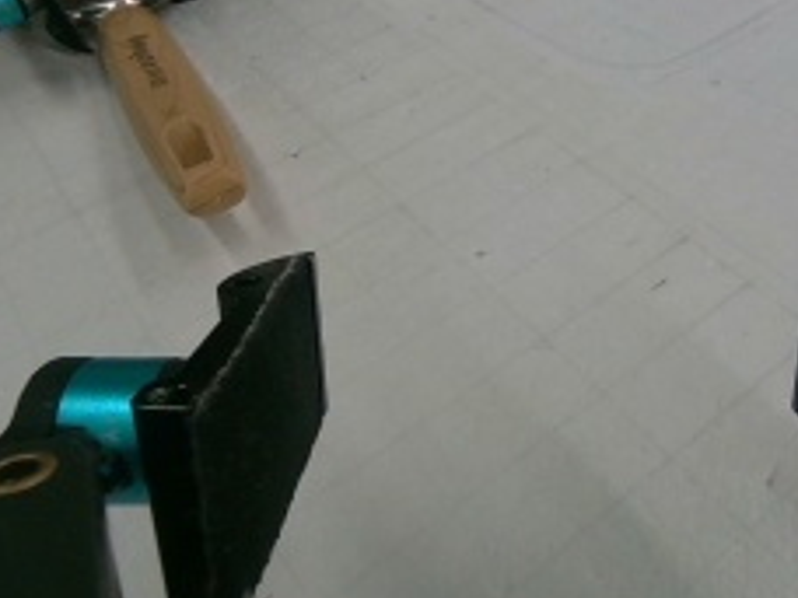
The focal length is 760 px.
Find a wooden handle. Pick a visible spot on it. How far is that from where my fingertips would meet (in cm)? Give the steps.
Where the fingertips would meet: at (541, 334), depth ≈ 11.2 cm
Wooden handle: at (180, 127), depth ≈ 19.4 cm
Forward = object depth - fingertip depth = 19.4 - 11.2 = 8.2 cm
Right of the fingertips ≈ -8.6 cm
Down from the fingertips ≈ -4.7 cm
Distance = √(forward² + right² + down²) = √(8.2² + (-8.6)² + (-4.7)²) = 12.8 cm
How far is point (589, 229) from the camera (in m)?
0.191
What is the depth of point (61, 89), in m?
0.254
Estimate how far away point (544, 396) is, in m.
0.159
